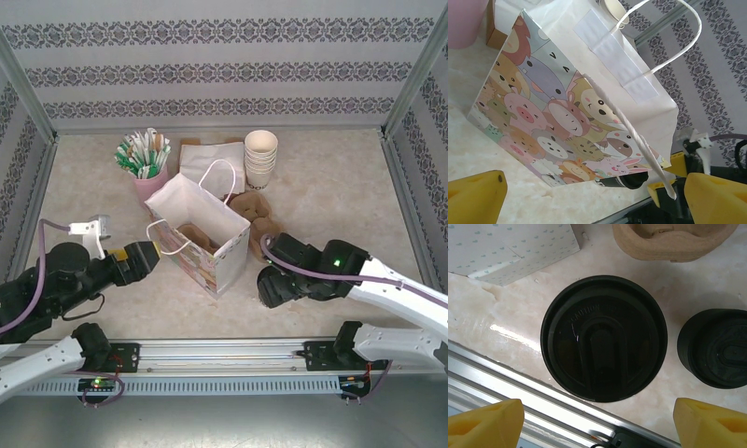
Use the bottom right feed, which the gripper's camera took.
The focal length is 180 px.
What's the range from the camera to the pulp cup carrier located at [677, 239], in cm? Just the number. 14.1
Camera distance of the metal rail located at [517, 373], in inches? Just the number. 9.9
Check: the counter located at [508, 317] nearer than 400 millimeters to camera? Yes
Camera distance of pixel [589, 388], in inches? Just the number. 4.9
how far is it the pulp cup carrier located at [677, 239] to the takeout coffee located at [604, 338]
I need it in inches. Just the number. 3.9
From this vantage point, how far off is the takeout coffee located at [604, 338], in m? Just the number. 0.113
